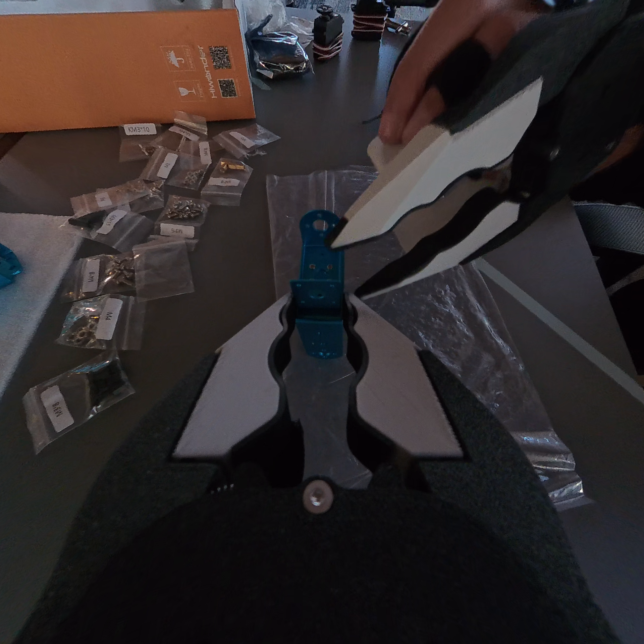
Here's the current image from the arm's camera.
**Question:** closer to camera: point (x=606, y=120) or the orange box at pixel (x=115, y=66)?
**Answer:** point (x=606, y=120)

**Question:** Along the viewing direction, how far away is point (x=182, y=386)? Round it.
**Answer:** 8 centimetres

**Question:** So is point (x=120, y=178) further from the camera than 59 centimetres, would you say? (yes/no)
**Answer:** no

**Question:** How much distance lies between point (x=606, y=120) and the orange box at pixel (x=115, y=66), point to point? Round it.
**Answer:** 38 centimetres

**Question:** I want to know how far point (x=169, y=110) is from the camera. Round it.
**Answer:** 29 centimetres

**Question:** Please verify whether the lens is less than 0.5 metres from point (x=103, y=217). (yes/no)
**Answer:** yes

